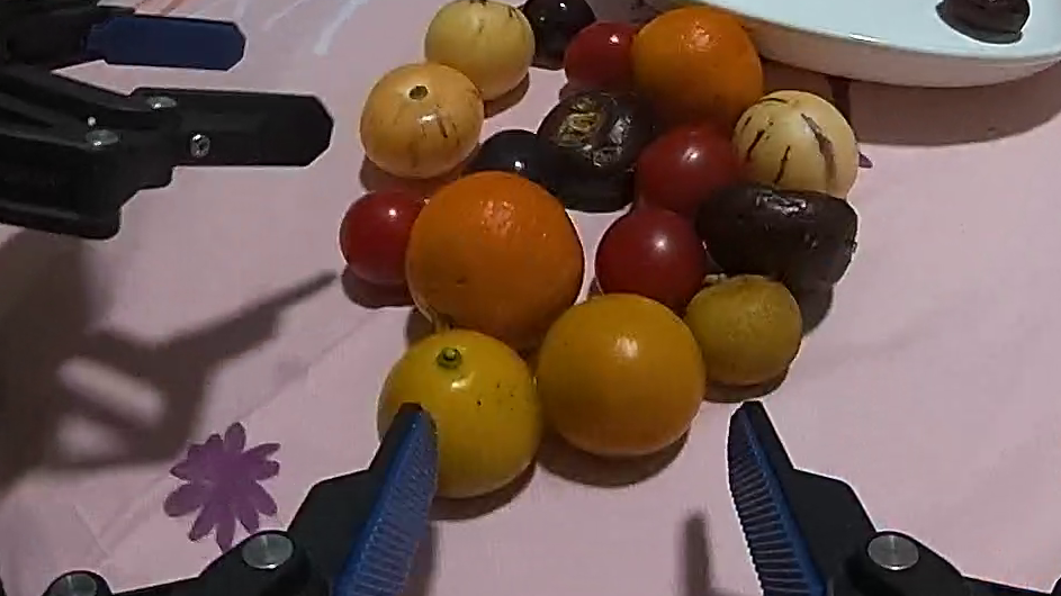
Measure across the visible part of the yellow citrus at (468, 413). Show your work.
True span ~ 3.6 cm
Edge pixels: (406, 351), (525, 470)
Span in pixels = sqrt((525 - 406)**2 + (470 - 351)**2) = 168 px
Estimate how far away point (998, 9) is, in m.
0.254
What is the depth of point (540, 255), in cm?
15.9
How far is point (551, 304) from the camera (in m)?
0.161
